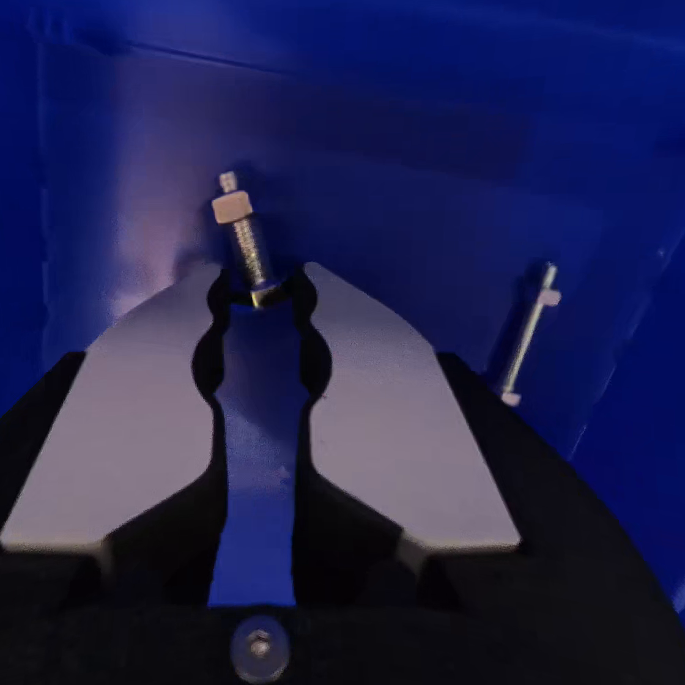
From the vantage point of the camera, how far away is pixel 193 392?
82 mm

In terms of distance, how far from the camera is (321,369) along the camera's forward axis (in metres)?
0.097

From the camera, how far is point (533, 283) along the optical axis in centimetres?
15.4

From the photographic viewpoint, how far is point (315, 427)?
80 mm

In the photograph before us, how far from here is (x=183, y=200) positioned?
0.446ft

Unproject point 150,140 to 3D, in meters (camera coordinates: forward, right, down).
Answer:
(0.128, -0.055, -0.057)

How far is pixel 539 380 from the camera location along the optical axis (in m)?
0.173

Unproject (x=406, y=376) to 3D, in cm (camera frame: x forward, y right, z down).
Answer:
(9.2, 1.0, 0.5)

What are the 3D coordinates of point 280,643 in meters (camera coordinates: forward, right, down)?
(0.052, -0.007, 0.030)

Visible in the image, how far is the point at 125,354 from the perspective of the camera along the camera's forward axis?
0.088 m

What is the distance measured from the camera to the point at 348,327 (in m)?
0.102

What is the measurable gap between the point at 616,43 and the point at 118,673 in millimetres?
92

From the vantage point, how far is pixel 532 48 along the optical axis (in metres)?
0.075
